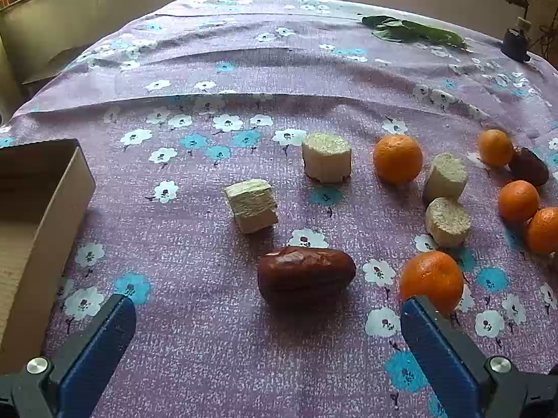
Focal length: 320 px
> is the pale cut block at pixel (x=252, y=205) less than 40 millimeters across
Yep.
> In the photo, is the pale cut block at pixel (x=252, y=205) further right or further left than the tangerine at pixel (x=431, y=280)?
Left.
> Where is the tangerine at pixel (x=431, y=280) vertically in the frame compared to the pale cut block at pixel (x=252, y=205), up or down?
Down.
